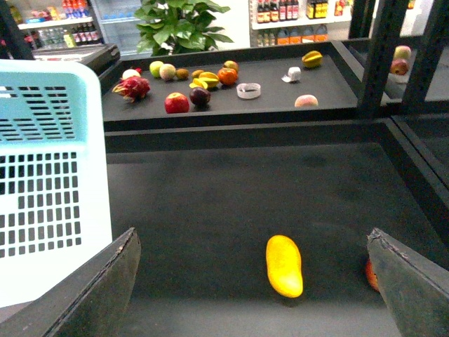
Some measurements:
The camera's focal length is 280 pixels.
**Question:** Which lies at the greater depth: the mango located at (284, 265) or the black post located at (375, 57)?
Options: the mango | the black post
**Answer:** the black post

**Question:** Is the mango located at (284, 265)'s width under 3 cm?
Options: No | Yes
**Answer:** No

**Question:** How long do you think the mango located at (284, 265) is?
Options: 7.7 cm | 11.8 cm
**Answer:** 11.8 cm

